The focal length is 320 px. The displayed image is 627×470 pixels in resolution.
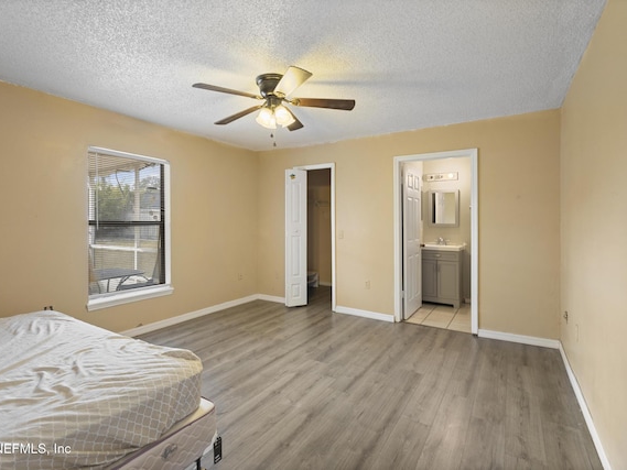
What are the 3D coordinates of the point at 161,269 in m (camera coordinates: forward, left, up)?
(3.96, 1.94, -0.43)

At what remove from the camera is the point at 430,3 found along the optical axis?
177 cm

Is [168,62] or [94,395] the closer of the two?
[94,395]

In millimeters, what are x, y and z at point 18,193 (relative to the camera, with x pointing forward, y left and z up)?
(2676, 2583, 366)

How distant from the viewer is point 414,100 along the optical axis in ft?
10.2

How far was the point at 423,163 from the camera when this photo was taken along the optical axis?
213 inches

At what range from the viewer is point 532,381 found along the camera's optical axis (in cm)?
264

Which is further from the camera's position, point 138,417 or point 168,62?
point 168,62

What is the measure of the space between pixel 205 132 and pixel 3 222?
7.63ft

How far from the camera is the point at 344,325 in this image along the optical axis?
4.07 meters

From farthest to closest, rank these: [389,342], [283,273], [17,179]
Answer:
[283,273], [389,342], [17,179]

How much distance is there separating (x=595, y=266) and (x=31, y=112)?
14.8 feet

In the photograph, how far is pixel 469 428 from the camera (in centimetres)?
205

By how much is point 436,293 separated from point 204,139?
4131 millimetres

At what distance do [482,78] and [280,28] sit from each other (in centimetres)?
174

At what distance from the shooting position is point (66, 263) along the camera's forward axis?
118 inches

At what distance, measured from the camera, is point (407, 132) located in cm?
410

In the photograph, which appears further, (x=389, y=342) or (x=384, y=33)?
(x=389, y=342)

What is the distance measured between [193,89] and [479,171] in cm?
314

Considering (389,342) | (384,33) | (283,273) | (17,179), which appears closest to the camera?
(384,33)

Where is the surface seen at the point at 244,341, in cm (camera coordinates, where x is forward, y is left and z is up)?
(343, 76, -117)

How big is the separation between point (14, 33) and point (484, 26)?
296 centimetres

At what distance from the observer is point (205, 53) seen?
87.2 inches
